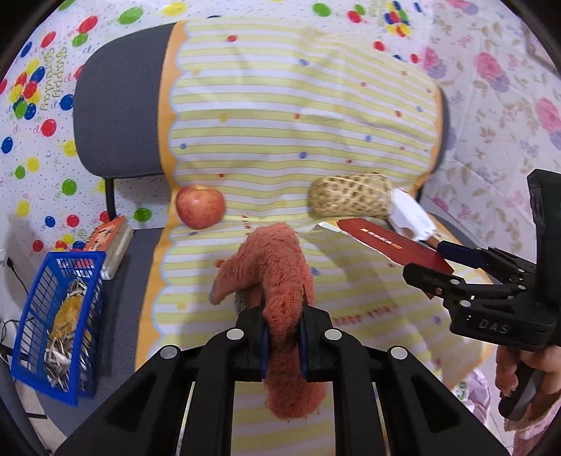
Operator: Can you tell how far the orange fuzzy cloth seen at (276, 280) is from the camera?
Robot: Close to 10.2 cm.
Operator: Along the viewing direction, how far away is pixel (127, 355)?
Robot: About 15.4 cm.
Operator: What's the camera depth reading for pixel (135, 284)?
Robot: That's 22.4 cm.
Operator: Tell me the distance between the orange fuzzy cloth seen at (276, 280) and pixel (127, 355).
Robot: approx 19.0 cm
